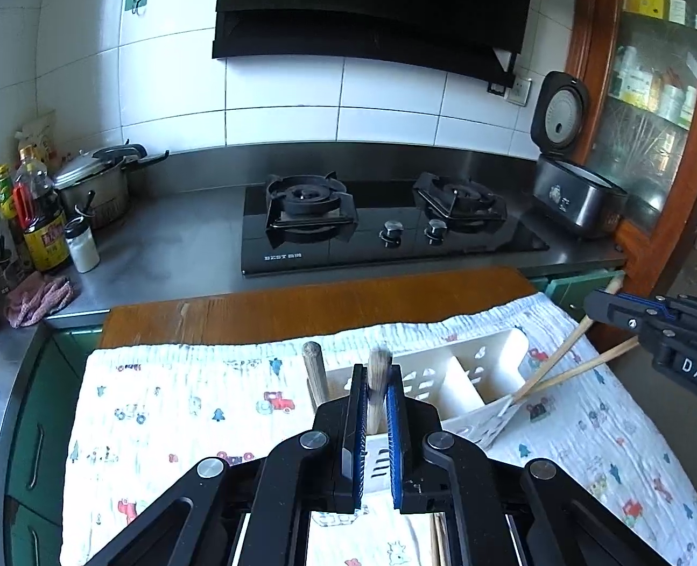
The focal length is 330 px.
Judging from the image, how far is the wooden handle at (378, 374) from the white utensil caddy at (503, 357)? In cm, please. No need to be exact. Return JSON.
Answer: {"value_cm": 23}
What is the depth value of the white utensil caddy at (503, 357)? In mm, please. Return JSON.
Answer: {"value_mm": 289}
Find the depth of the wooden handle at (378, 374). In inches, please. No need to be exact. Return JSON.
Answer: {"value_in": 4}
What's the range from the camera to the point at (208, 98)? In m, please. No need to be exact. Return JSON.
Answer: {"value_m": 0.76}
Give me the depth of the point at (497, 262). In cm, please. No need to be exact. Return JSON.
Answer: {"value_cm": 68}
